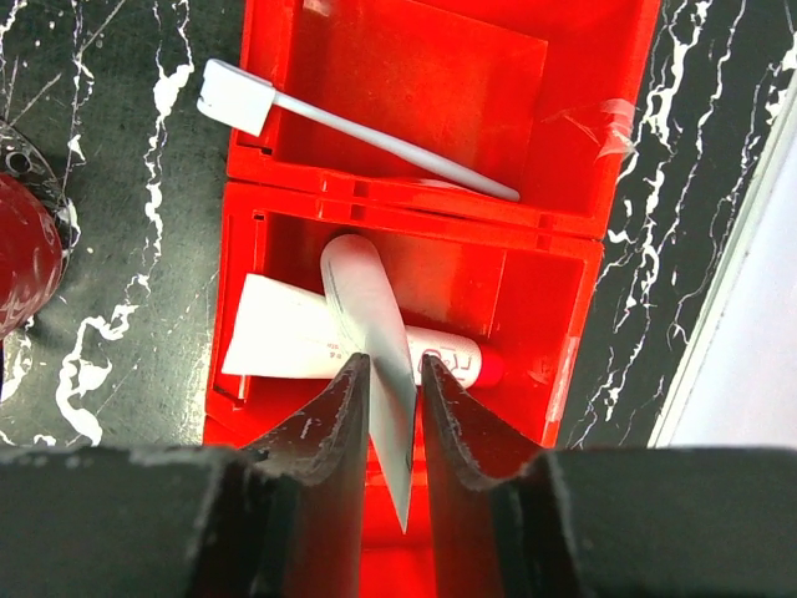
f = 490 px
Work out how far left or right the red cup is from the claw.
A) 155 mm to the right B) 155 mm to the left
B)
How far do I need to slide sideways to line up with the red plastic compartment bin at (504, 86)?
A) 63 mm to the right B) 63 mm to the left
A)
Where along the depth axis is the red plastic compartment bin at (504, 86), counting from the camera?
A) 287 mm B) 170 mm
A)
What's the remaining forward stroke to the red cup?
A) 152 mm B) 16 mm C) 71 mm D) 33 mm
C)
